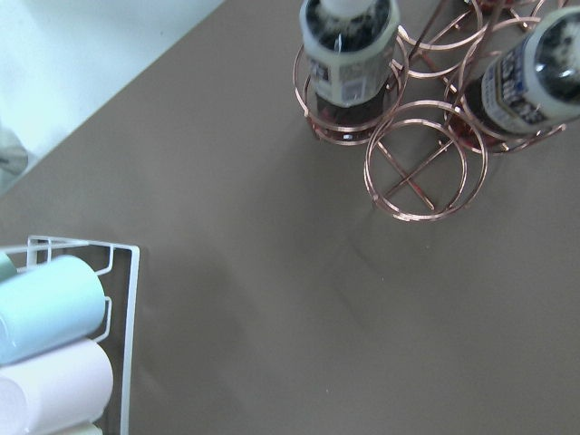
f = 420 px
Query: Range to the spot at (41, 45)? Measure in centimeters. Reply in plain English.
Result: The scene depth at the spot at (41, 45) is 61.1 cm.
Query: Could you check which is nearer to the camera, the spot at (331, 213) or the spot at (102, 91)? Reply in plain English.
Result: Of the spot at (331, 213) and the spot at (102, 91), the lower depth value goes to the spot at (331, 213).
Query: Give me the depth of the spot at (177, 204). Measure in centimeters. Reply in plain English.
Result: The spot at (177, 204) appears at a camera distance of 47.3 cm.
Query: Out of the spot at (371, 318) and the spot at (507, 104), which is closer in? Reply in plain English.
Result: Between the spot at (371, 318) and the spot at (507, 104), the lens is nearest to the spot at (507, 104).
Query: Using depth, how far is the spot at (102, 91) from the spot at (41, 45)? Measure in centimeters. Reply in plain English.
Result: In the real scene, the spot at (102, 91) and the spot at (41, 45) are separated by 12.2 cm, point to point.
